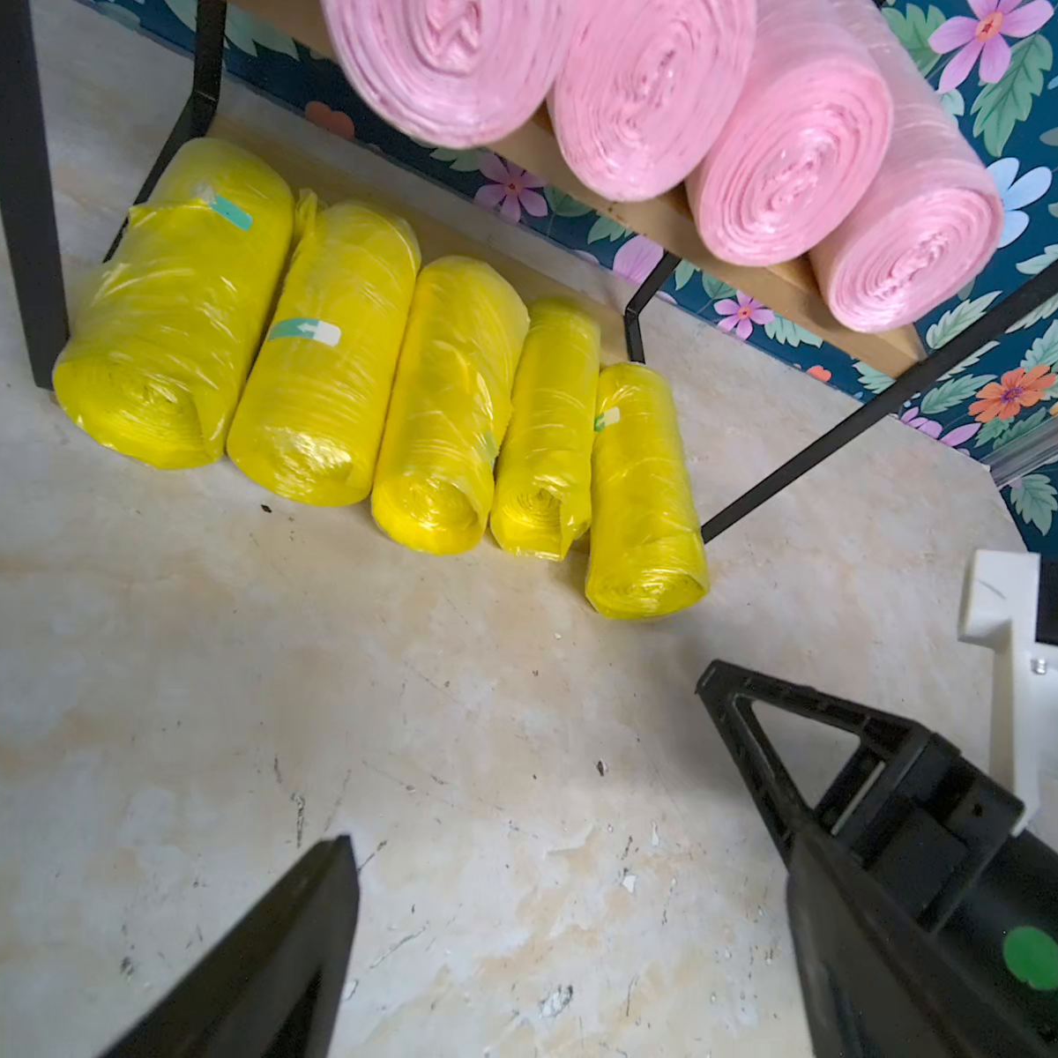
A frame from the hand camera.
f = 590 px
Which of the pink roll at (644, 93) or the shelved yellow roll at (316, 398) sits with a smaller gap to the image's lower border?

The shelved yellow roll

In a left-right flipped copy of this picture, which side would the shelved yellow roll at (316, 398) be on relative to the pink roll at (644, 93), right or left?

Right

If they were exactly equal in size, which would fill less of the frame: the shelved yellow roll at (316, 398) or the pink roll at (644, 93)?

The shelved yellow roll

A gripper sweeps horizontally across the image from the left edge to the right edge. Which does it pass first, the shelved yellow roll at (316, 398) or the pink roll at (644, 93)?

The shelved yellow roll

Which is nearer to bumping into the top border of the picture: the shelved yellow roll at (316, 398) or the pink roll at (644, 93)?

The pink roll

